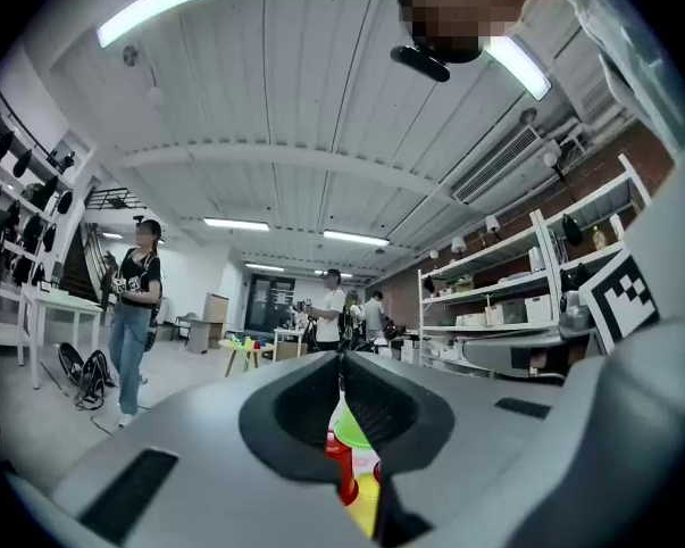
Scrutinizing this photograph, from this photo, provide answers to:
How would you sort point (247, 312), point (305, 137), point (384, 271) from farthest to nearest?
point (384, 271), point (247, 312), point (305, 137)

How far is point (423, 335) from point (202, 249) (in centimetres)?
519.7

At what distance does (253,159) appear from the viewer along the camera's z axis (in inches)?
63.84

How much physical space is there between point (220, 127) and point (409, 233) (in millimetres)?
3655

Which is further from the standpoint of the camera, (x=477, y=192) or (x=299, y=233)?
(x=299, y=233)

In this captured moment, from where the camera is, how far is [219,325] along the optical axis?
11.531ft

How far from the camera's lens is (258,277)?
4.800m

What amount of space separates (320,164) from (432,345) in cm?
282.0

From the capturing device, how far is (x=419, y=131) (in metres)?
1.397

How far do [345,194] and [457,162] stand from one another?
1.623 m

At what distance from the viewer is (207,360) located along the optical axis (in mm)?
2507

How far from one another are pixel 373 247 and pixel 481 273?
2.504m

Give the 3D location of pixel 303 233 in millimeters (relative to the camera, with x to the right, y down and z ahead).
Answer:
(-843, -882, 3644)

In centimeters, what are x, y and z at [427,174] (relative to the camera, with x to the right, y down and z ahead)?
(113.8, -131.5, 195.9)

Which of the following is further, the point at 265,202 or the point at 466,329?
the point at 265,202

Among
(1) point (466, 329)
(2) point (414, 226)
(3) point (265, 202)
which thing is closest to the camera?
(1) point (466, 329)

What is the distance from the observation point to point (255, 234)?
3.774m

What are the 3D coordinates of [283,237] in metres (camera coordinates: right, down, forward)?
(-1.361, -0.850, 3.790)

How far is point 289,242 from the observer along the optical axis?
163.58 inches

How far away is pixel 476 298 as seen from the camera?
6.755 ft

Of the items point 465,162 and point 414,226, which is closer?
point 465,162

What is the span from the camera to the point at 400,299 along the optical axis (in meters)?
4.585

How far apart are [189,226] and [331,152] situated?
11.947ft
